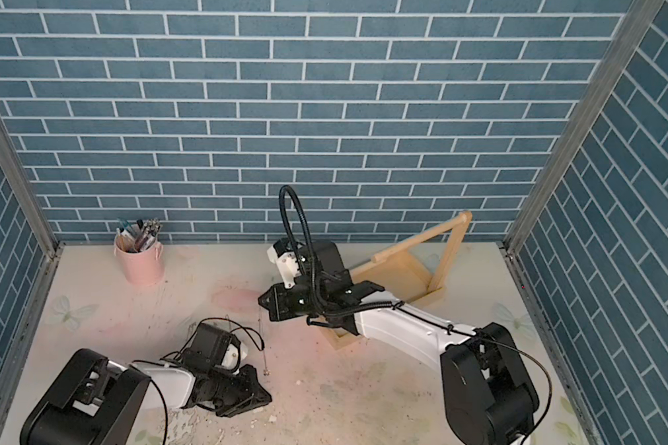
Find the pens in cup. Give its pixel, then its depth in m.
(142, 234), 1.020 m
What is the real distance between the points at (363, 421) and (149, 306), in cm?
53.2
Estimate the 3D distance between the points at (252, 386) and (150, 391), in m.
0.327
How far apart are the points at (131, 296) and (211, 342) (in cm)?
40.2
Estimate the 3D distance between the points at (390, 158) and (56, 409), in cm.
85.7
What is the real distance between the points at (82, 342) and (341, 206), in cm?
67.7
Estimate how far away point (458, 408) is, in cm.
56.8
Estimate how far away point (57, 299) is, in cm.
112.9
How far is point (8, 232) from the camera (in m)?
1.086
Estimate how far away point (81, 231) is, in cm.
123.8
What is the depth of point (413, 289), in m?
1.147
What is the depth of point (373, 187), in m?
1.134
